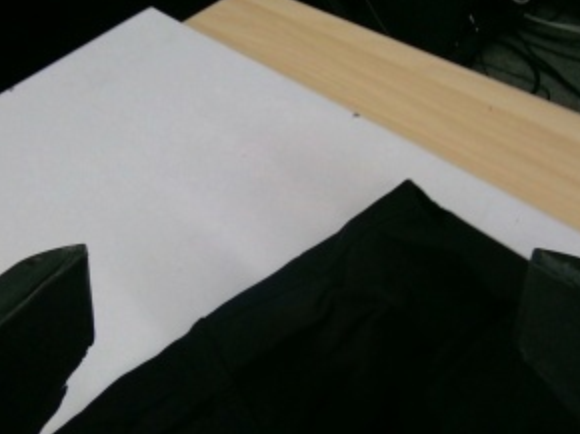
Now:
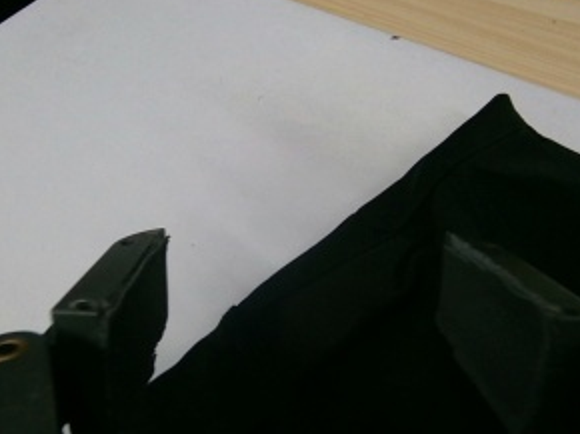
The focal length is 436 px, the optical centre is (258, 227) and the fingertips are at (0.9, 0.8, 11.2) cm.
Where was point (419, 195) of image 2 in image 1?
[340, 249]
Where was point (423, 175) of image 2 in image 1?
[346, 234]
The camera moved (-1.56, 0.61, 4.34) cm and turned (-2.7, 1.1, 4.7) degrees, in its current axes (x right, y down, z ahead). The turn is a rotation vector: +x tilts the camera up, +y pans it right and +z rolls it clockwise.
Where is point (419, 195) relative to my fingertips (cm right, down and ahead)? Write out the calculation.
Same point in image 1: (340, 249)
Lens distortion: small
Without the rotation = (340, 249) rotated by (2.7, -1.1, -4.7) degrees = (332, 222)
Disparity in x = 332 - 419 = -87 px
Pixels from centre = 332 - 258 = 74 px
Depth = (focal length · move right - pixels from centre · move ahead) / disparity = (436 · (-1.56) - 74 · 4.34) / (-87) = (-680.16 - 321.16) / (-87) = -1001.32 / (-87) = 11.5 cm
Right of the camera = (x - centre x) · depth / focal length = (419 - 258) · 11.5 / 436 = 4.2 cm
Down from the camera = (y - centre y) · depth / focal length = (195 - 227) · 11.5 / 436 = -0.8 cm
From the fingertips = (right, down, depth) - fingertips = (4.2, -0.8, 11.5) - (0.9, 0.8, 11.2) = (3.3, -1.6, 0.3) cm
Would closing now pinch that exact spot? maybe
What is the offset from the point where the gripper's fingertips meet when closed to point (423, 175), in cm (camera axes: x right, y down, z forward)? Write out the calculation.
Same point in image 1: (346, 234)
Lens distortion: small
Without the rotation = (346, 234) rotated by (2.7, -1.1, -4.7) degrees = (337, 207)
Disparity in x = 337 - 423 = -86 px
Pixels from centre = 337 - 258 = 79 px
Depth = (focal length · move right - pixels from centre · move ahead) / disparity = (436 · (-1.56) - 79 · 4.34) / (-86) = (-680.16 - 342.86) / (-86) = -1023.02 / (-86) = 11.9 cm
Right of the camera = (x - centre x) · depth / focal length = (423 - 258) · 11.9 / 436 = 4.5 cm
Down from the camera = (y - centre y) · depth / focal length = (175 - 227) · 11.9 / 436 = -1.4 cm
From the fingertips = (right, down, depth) - fingertips = (4.5, -1.4, 11.9) - (0.9, 0.8, 11.2) = (3.6, -2.2, 0.7) cm
Would closing now pinch that exact spot? no
